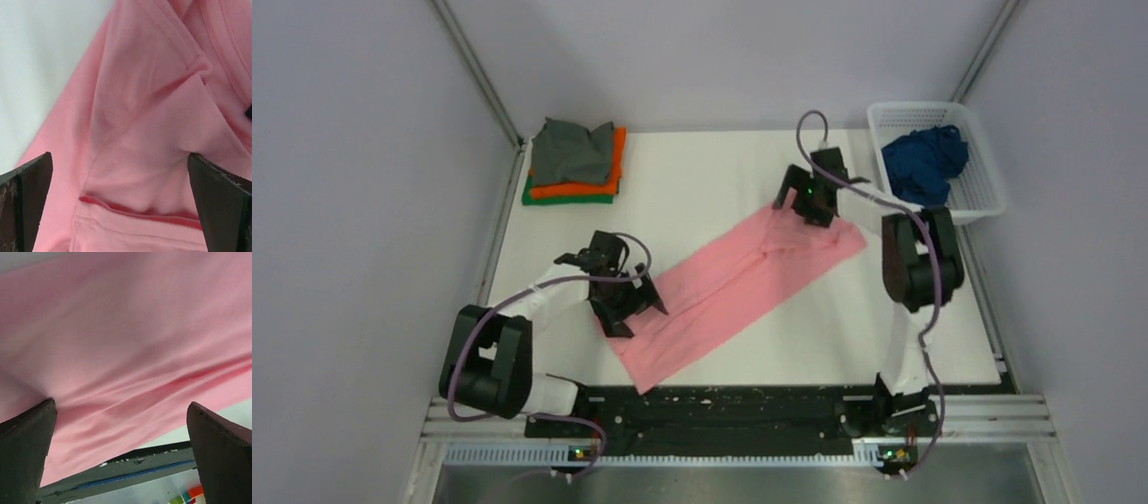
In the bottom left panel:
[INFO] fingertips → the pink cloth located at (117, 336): 2 inches
